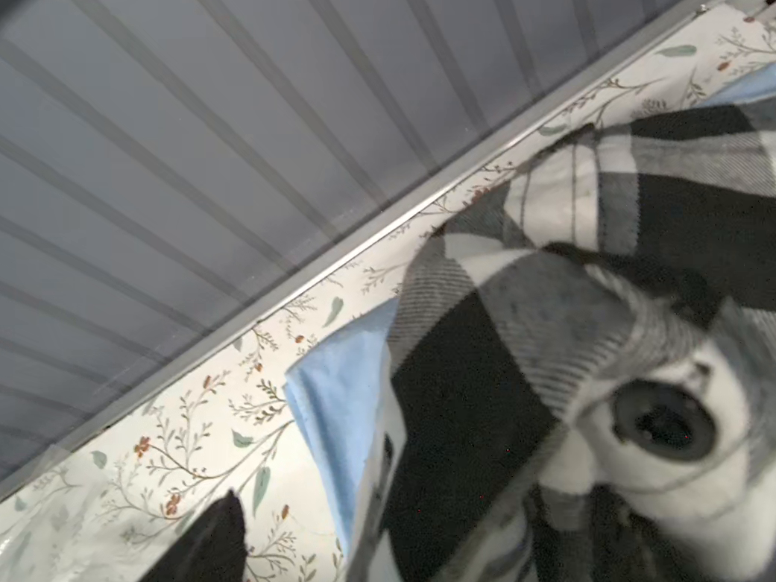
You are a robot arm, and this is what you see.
[request] find the forward offset of the blue cloth located at (332, 382) from the fingertips along the approach axis
Options: 7 cm | 17 cm | 11 cm
[reply] 11 cm
[request] Please report the left/right offset of the blue cloth located at (332, 382) from the gripper.
Options: 4 cm right | 4 cm left
[reply] 4 cm left
